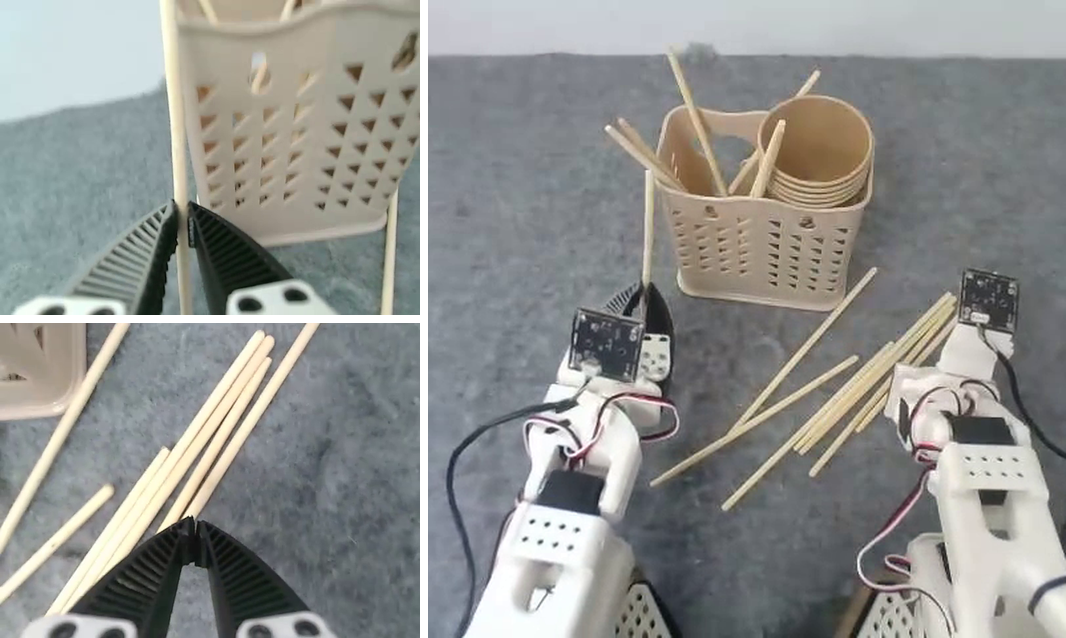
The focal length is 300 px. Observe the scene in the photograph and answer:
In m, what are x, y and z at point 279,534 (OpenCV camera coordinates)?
(0.032, 0.026, 0.134)

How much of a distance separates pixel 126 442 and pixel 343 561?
4.51 inches

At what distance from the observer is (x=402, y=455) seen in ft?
0.42

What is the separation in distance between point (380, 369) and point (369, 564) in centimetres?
8.6

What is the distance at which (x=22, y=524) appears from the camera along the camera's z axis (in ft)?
0.50

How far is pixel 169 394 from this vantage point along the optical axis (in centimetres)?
14.6

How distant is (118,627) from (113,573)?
0.02 meters

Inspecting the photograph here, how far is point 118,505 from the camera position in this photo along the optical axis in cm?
14.4

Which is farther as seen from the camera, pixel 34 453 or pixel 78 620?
pixel 34 453

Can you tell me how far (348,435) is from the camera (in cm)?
13.3

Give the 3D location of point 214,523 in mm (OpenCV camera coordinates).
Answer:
(3, 22, 139)

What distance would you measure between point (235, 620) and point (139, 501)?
7.6 centimetres

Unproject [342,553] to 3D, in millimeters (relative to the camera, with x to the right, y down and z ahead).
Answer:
(58, 33, 130)

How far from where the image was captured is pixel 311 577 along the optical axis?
131 mm

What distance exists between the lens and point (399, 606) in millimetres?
125

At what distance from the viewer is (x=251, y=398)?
0.14m

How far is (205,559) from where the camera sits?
11.2 cm

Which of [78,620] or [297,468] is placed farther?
[297,468]

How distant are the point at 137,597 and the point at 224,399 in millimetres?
94

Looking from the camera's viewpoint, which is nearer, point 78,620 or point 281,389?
point 78,620

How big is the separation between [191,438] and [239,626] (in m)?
0.09
